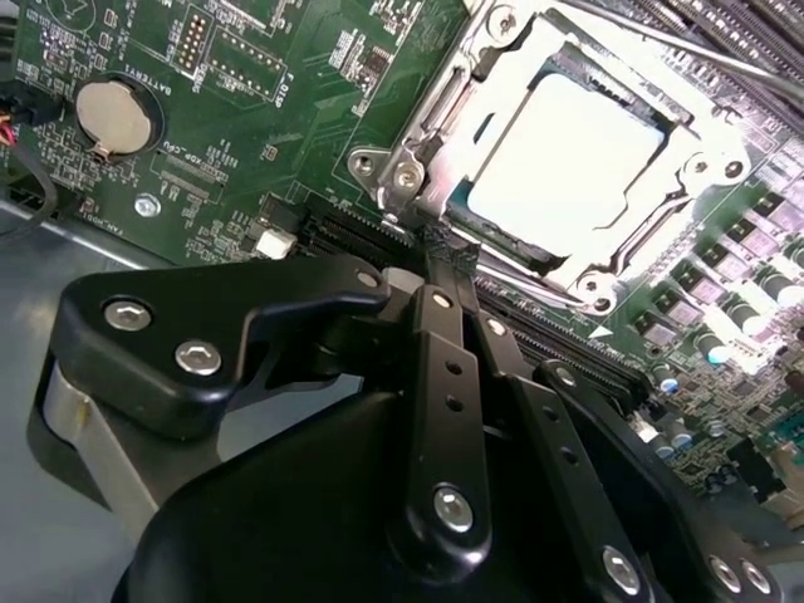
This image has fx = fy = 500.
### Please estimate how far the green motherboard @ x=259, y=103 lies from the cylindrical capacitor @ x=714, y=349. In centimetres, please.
16.8 centimeters.

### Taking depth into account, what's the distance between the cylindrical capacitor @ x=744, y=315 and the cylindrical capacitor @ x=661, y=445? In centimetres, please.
6.3 centimeters.

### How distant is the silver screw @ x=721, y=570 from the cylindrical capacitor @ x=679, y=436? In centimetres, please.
13.3 centimeters.

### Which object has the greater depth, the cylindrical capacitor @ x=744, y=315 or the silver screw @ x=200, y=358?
The cylindrical capacitor.

